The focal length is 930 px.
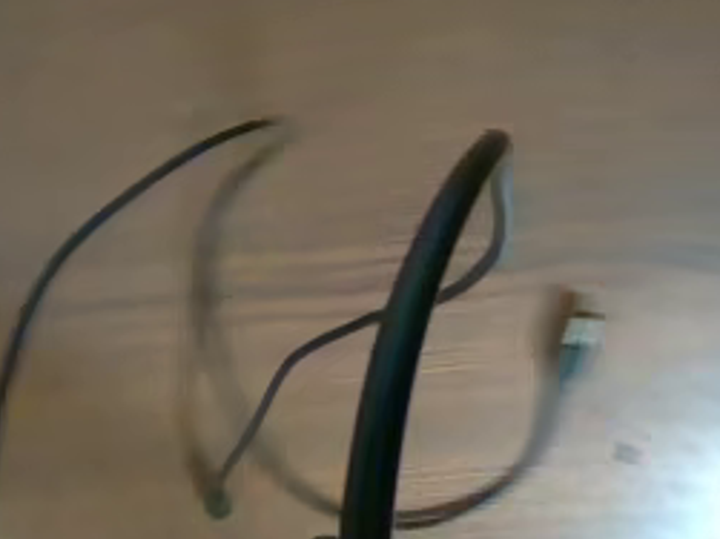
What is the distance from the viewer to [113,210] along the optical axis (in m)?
0.38

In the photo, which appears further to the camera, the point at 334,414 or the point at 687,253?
the point at 334,414

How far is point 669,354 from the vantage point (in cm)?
37.4

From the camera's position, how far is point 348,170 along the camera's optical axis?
0.37 metres

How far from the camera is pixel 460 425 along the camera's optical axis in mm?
385

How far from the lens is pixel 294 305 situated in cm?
38.1

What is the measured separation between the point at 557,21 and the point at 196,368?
0.660ft

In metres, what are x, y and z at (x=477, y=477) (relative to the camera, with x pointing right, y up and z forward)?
(0.049, -0.086, 0.390)

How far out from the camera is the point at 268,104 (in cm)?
36.7

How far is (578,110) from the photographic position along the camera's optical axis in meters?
0.36

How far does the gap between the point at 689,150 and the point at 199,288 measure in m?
0.20

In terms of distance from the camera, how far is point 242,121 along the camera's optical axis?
369 millimetres

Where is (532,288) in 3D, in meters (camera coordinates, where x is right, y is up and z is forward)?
(0.069, -0.007, 0.373)

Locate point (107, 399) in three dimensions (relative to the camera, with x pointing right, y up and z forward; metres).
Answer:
(-0.106, -0.055, 0.395)

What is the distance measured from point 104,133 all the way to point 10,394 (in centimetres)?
12.0

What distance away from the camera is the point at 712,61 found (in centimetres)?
35.2

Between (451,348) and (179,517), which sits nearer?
(451,348)

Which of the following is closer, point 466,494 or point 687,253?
point 687,253

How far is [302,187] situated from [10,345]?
0.14 m

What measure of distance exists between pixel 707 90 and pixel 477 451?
170 millimetres

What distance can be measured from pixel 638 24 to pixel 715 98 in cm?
4.2
